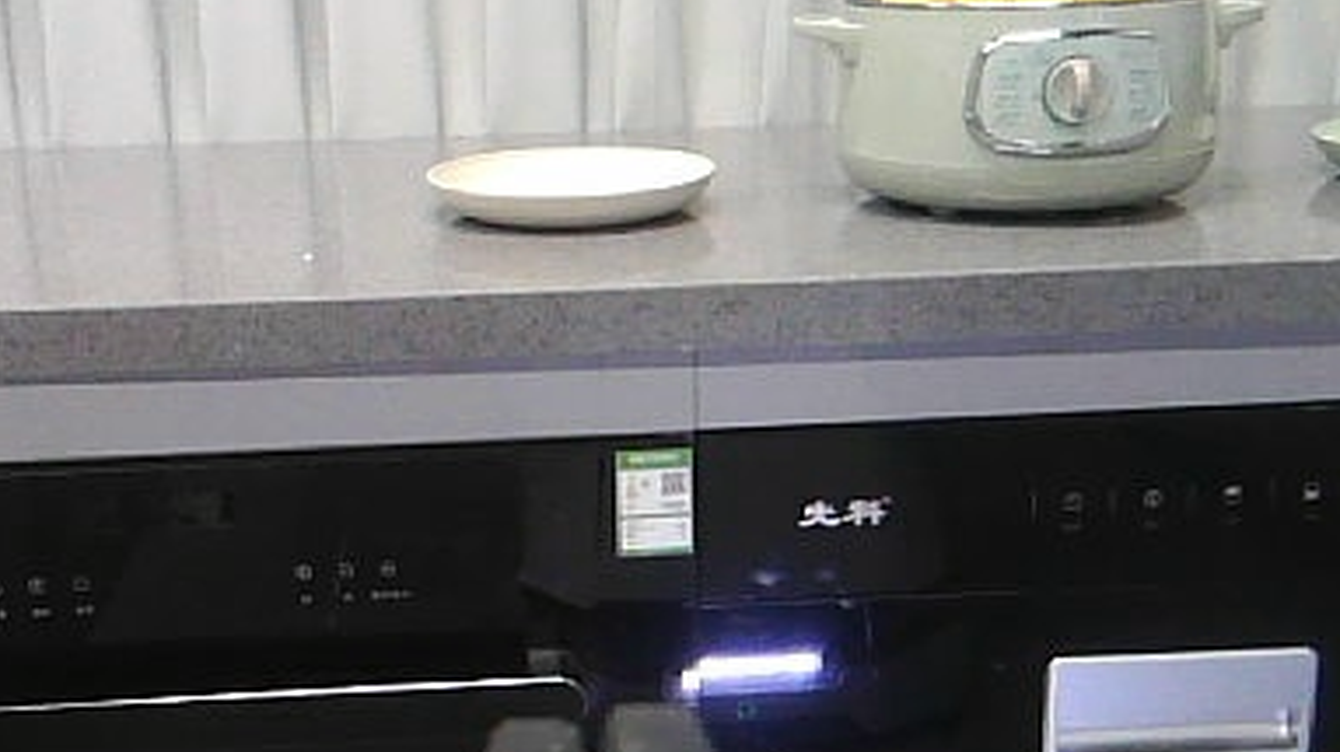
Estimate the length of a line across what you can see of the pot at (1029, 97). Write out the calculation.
True size ≈ 23.2 cm
Endpoints: (840, 105), (1218, 91)
Size in pixels = √((1218 − 840)² + (105 − 91)²) = 378 px
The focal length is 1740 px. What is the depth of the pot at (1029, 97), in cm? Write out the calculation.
Depth = focal length × true size / size in pixels = 1740 × 23.2 / 378 = 106.8 cm
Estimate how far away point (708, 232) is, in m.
1.09
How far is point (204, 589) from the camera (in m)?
1.01
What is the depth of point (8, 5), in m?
1.54
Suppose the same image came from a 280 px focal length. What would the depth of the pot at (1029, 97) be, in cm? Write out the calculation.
Depth = focal length × true size / size in pixels = 280 × 23.2 / 378 = 17.2 cm
